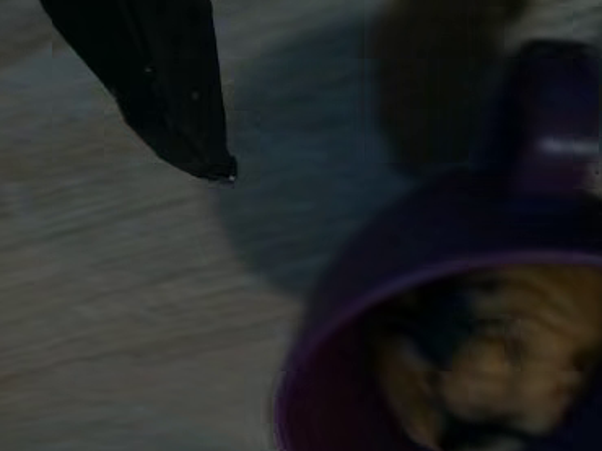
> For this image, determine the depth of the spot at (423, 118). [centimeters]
15.6
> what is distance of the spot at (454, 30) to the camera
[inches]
5.6
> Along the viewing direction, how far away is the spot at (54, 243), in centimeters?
18.7
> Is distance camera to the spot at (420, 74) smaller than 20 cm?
yep
